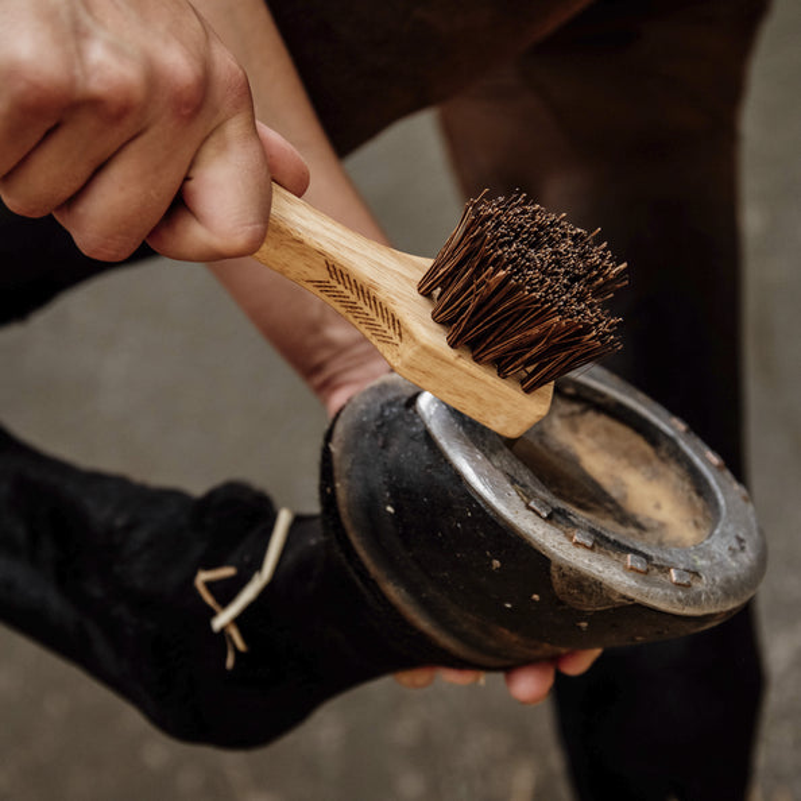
<question>Distance from the brown bristles seen at [523, 290] to point [506, 546]?</question>
<answer>Roughly 89 mm.</answer>
<question>Give me the depth of point [506, 546].</question>
<answer>Roughly 490 mm.</answer>
<question>I need the actual distance from point [246, 596] to the wooden brush handle seen at [391, 312], not the on-screen one.</question>
<answer>Roughly 183 mm.</answer>
<question>Identify the one closer to the camera: point [246, 596] or the wooden brush handle.</question>
<answer>The wooden brush handle.</answer>
